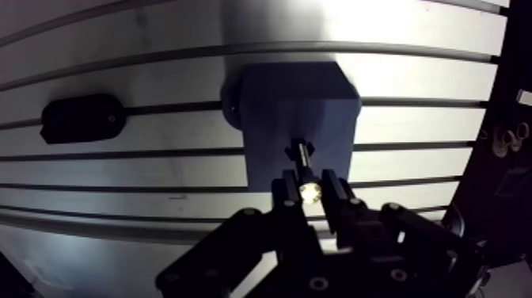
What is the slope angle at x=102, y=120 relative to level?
15 degrees

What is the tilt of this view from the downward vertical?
36 degrees

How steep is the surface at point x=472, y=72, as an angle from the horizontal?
0 degrees

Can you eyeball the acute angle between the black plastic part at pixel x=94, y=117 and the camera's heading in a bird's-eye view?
89 degrees

